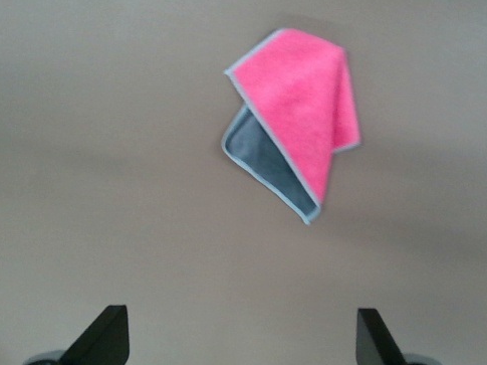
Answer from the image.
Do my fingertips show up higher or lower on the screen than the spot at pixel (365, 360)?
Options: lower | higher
higher
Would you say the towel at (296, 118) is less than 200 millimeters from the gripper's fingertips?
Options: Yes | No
No
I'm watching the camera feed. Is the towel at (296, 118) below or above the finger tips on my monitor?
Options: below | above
above
